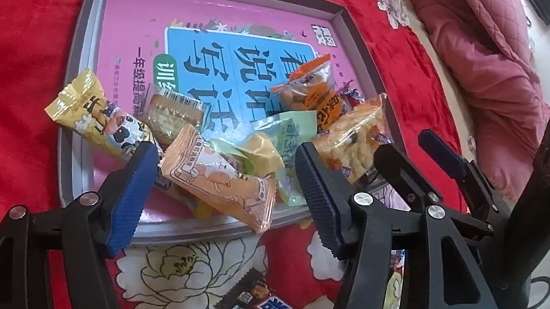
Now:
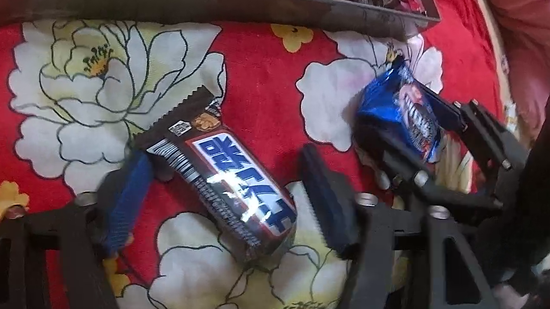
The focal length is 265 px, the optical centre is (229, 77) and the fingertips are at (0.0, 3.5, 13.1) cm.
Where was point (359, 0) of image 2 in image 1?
[352, 183]
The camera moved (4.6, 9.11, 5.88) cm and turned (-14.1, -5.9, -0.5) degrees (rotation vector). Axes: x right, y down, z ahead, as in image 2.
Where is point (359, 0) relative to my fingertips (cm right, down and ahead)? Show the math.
Same point in image 1: (352, 183)
Lens distortion: too large to triangulate
Estimated depth ≈ 14.7 cm
Right of the camera ≈ 8.2 cm
Down from the camera ≈ -4.8 cm
Offset = (right, down, depth) - fingertips = (8.2, -4.8, 14.7) - (0.0, 3.5, 13.1) = (8.2, -8.3, 1.6) cm
If I closed now, would that point be between the fingertips? no
